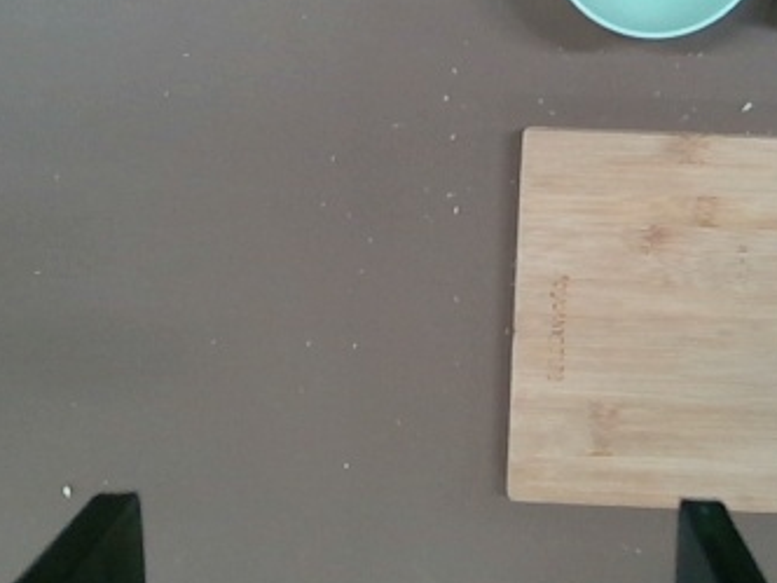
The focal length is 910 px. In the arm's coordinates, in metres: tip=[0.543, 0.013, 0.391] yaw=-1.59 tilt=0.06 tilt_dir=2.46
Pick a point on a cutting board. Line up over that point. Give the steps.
Cutting board: pixel (710, 286)
Spot straight below the gripper: (477, 185)
Error right in the image ≈ 0.138 m
Error up in the image ≈ -0.061 m
Image right, in the arm's axes = (cos(yaw), sin(yaw)) = (cos(-1.59), sin(-1.59)) = (-0.019, -1.000)
Image up, in the arm's axes = (-sin(yaw), cos(yaw)) = (1.000, -0.019)
Move = error right * image right + error up * image up = 0.138 * (-0.019, -1.000) + (-0.061) * (1.000, -0.019) = (-0.064, -0.137) m
New position = tip + move = (0.543, 0.013) + (-0.064, -0.137) = (0.479, -0.124) m
Distance to move = sqrt((-0.064)^2 + (-0.137)^2) = 0.151 m
Lined up already (within 0.02 m)? 0.151 >= 0.02, so no
